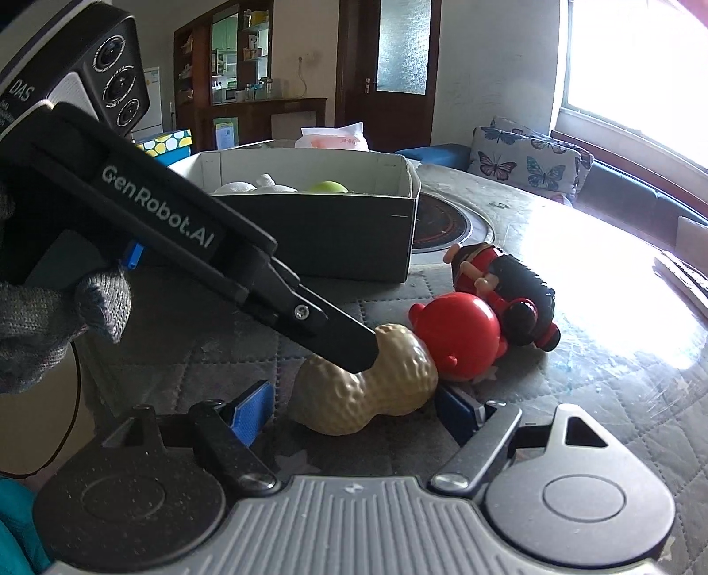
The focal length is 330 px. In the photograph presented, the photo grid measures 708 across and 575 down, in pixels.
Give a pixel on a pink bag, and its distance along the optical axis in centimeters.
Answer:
(336, 138), 52.7 centimeters

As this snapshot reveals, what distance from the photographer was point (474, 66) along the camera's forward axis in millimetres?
1538

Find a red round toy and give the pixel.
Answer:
(460, 335)

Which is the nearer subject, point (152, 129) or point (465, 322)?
point (465, 322)

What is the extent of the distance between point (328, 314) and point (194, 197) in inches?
2.47

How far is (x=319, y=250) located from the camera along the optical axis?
0.818ft

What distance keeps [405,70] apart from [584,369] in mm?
2717

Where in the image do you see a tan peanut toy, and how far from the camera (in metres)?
[368, 389], 0.129 metres

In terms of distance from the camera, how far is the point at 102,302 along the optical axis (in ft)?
0.311

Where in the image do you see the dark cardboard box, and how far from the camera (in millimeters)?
(309, 248), 248 millimeters

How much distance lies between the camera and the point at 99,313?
95 mm

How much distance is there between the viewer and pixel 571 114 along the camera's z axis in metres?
1.695

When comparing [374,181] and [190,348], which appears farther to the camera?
[374,181]

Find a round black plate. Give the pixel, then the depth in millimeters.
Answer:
(442, 221), 385 millimeters

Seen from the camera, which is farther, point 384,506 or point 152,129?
point 152,129

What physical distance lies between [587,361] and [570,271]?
0.151 meters

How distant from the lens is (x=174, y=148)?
501 millimetres

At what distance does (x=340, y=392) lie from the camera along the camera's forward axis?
124 millimetres

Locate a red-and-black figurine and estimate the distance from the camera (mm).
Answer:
(509, 284), 185 mm

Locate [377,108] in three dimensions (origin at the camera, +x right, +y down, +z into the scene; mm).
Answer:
(183, -1593, 2298)

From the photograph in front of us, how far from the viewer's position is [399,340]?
135mm

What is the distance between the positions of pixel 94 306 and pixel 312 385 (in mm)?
92

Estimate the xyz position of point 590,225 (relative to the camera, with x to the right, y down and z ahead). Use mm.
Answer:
(414, -142, 455)
